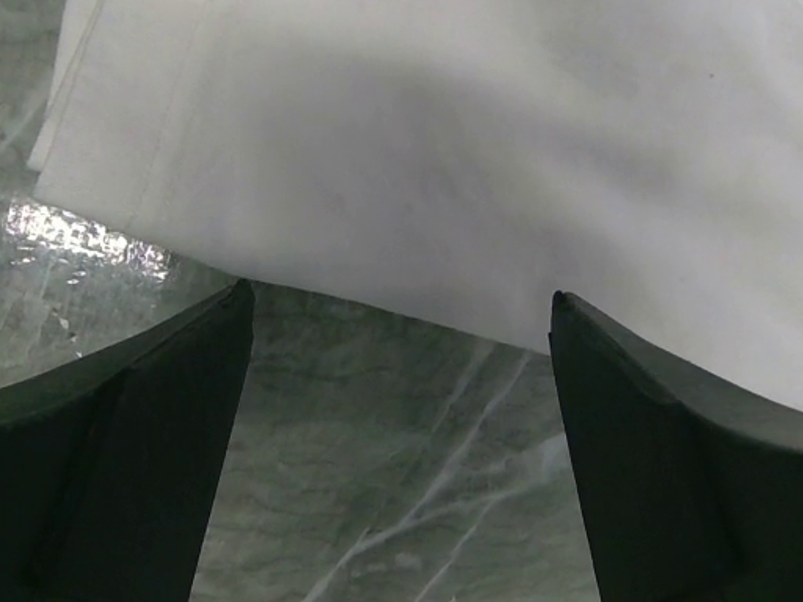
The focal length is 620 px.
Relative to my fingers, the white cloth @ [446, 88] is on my right.
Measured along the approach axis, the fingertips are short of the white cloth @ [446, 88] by 0.047 m.
